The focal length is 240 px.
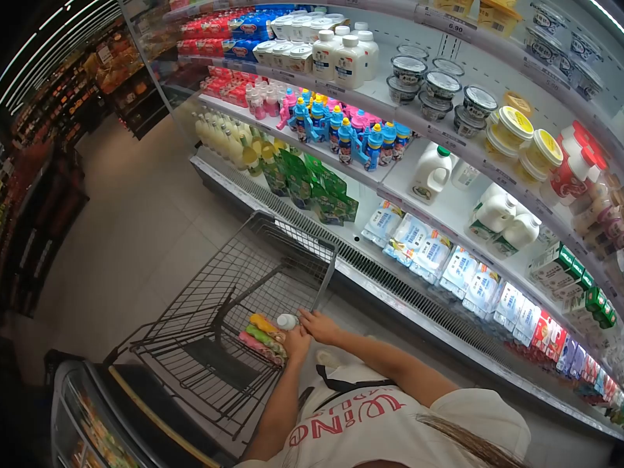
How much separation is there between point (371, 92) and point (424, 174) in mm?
299

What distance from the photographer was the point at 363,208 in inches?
44.34

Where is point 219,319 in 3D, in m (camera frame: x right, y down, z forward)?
(-0.452, 0.407, 1.050)

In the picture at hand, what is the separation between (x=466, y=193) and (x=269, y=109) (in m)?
0.905

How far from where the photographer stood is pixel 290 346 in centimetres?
59.5

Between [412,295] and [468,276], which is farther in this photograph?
[412,295]

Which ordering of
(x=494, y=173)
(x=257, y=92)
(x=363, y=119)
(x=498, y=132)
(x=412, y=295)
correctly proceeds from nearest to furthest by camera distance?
(x=498, y=132) < (x=494, y=173) < (x=363, y=119) < (x=257, y=92) < (x=412, y=295)

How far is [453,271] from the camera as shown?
81.3 centimetres

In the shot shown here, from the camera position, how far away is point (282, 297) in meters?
1.043

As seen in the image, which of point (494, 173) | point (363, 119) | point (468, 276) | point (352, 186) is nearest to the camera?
point (494, 173)

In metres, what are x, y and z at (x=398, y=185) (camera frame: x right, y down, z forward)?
(0.304, -0.174, 0.794)

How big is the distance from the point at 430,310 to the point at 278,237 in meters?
0.760

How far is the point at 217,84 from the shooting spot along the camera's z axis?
1.060m

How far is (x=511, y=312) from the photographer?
65.0 cm

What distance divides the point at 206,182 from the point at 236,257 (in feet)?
3.184

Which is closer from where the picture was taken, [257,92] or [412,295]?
[257,92]

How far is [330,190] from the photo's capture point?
1060 mm

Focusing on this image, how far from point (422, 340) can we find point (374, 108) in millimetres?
1126

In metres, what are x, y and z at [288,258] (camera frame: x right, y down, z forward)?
(-0.110, 0.116, 1.117)

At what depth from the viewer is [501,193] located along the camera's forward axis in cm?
51.7

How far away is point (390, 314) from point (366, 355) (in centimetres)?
82.5

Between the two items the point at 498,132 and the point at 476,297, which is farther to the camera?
the point at 476,297

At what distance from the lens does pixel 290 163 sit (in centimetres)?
110.6
